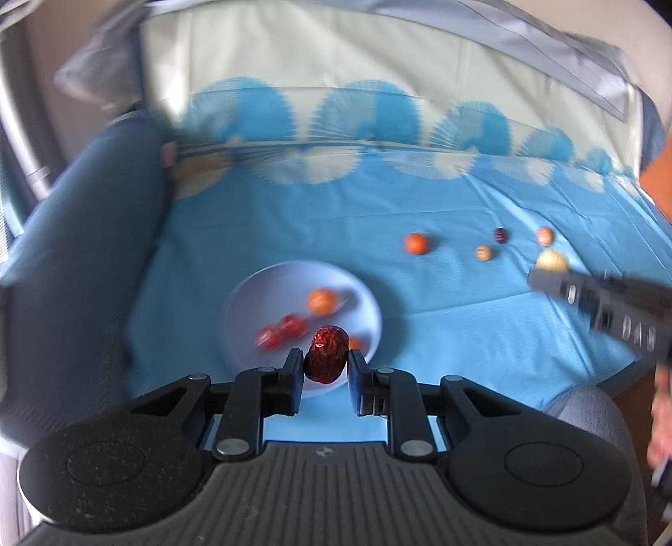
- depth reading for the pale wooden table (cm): Not in view.
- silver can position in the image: Not in the image.
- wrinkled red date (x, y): column 326, row 354
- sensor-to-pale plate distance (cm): 42.7
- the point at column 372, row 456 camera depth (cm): 5.8
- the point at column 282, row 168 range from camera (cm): 64.2
